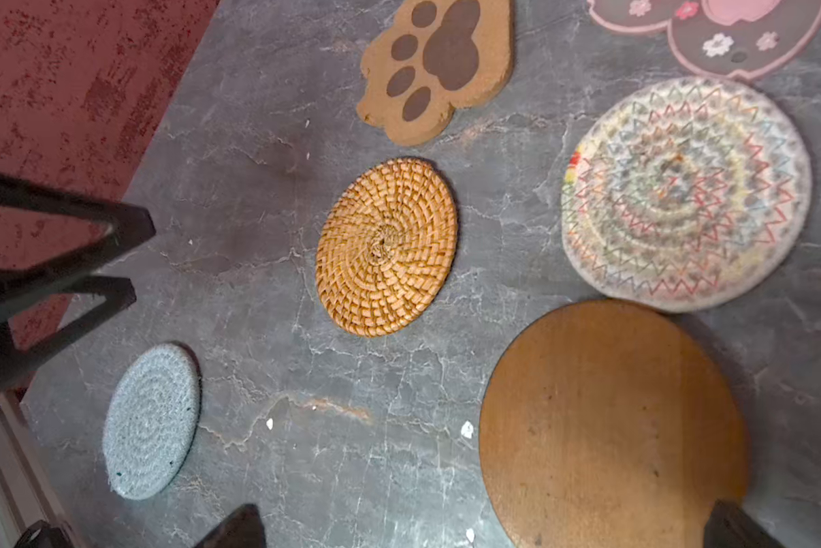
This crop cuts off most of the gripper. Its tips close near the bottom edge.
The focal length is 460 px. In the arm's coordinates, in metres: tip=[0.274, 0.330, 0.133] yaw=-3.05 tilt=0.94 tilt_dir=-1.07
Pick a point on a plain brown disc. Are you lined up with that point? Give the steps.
Plain brown disc: pixel (610, 448)
Where the gripper would land, going straight down: (605, 497)
Offset right in the picture ≈ 0.004 m
Offset up in the picture ≈ 0.017 m
Picture right, in the arm's axes = (cos(yaw), sin(yaw)) = (cos(-3.05), sin(-3.05)) = (-0.996, -0.091)
Picture up, in the arm's axes = (-sin(yaw), cos(yaw)) = (0.091, -0.996)
Move = offset right × picture right + offset up × picture up = 0.004 × (-0.996, -0.091) + 0.017 × (0.091, -0.996) = (-0.002, -0.017) m
Goal = tip + move = (0.274, 0.330) + (-0.002, -0.017) = (0.272, 0.313) m
Length of the move = √((-0.002)² + (-0.017)²) = 0.017 m
Lined up (within 0.02 m)? 0.017 < 0.02, so yes
